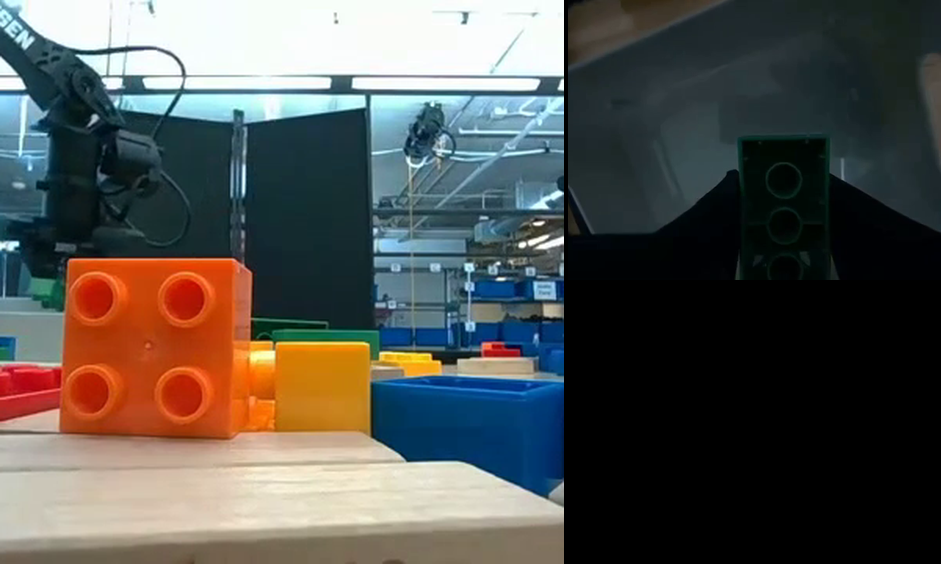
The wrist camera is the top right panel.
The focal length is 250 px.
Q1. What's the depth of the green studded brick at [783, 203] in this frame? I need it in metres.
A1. 0.088

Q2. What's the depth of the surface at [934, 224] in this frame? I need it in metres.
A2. 0.166

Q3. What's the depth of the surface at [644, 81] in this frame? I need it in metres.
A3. 0.152

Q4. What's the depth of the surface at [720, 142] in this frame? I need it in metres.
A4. 0.176

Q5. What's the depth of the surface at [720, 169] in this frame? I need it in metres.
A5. 0.180

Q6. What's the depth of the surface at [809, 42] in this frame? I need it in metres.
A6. 0.152

